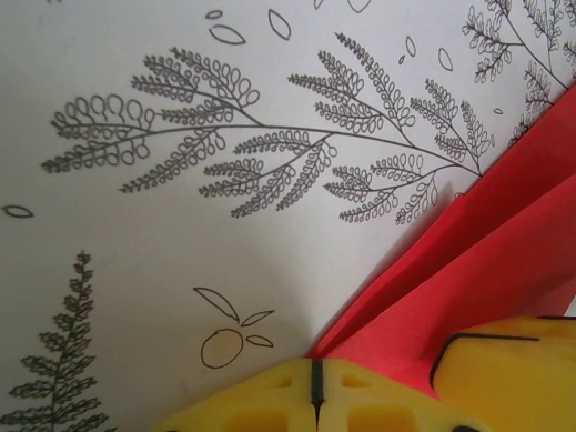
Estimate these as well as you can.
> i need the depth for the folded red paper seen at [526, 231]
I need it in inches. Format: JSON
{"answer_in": 4.8}
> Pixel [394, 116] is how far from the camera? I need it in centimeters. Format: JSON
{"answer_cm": 9.5}
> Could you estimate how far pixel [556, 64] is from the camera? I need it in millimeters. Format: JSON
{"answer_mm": 134}
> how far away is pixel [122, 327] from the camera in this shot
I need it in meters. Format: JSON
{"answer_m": 0.068}
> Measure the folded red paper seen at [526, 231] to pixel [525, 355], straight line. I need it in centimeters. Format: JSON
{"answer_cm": 4.5}
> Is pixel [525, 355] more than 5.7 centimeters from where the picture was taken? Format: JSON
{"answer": true}
